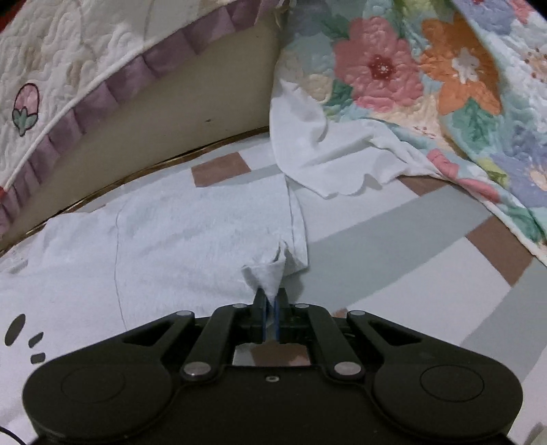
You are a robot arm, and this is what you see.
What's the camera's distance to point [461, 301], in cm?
15.1

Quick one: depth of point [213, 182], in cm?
29.9

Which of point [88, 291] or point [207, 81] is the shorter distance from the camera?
point [88, 291]

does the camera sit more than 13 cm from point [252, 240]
yes

